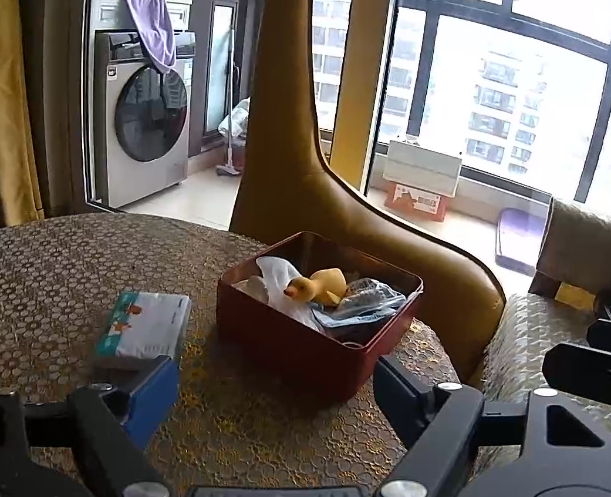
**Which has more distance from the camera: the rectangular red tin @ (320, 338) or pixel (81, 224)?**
pixel (81, 224)

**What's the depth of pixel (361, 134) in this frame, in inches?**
approximately 41.9 inches

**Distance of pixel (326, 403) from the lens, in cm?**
approximately 40.7 centimetres

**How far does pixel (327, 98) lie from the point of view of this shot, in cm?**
approximately 258.8 centimetres

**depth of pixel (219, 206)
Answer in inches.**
approximately 83.6 inches

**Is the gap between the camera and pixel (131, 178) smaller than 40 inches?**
no

